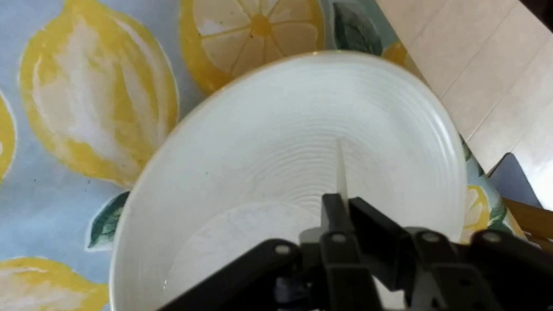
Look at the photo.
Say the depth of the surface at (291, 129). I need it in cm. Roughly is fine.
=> About 21 cm.
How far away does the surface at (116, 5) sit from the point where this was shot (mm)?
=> I'd estimate 169 mm.
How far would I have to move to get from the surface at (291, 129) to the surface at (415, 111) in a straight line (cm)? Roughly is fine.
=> I get 7 cm.
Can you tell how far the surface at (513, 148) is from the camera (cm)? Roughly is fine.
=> Close to 157 cm.
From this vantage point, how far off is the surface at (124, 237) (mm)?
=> That's 172 mm.
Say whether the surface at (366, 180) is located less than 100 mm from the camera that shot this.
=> No.
